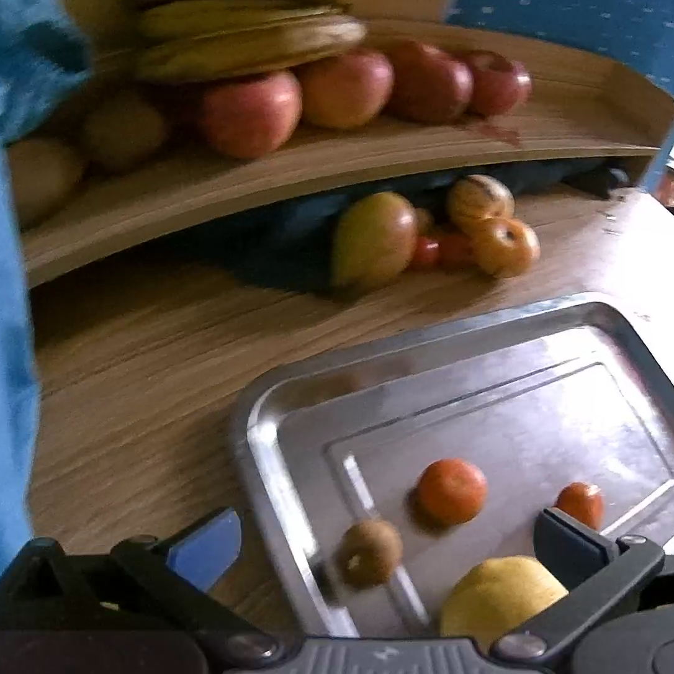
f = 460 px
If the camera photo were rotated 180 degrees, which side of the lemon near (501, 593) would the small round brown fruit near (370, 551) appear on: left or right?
Right

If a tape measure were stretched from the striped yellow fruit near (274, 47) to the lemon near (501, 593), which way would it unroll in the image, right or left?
Right

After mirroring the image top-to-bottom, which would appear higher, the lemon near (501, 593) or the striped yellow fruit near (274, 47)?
The lemon

